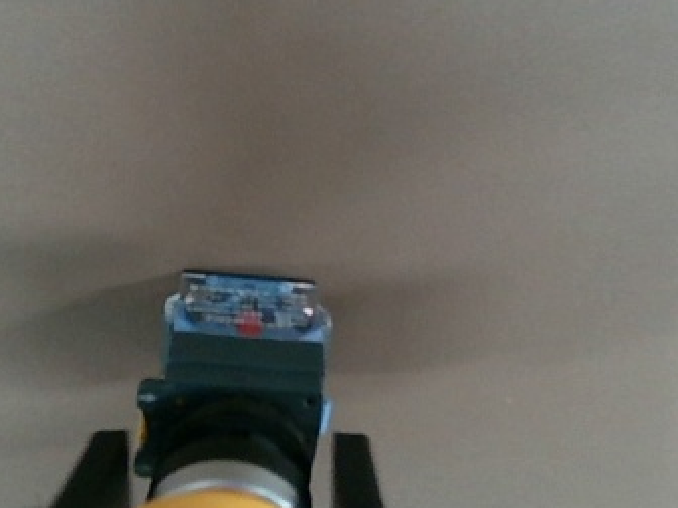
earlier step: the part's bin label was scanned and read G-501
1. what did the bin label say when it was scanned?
it said G-501
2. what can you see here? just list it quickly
push-button switch, two dark gripper fingers, plain greyish surface
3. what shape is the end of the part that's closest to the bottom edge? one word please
round
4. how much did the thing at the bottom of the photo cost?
can't tell its price from a photo.
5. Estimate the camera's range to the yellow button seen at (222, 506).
120 mm.
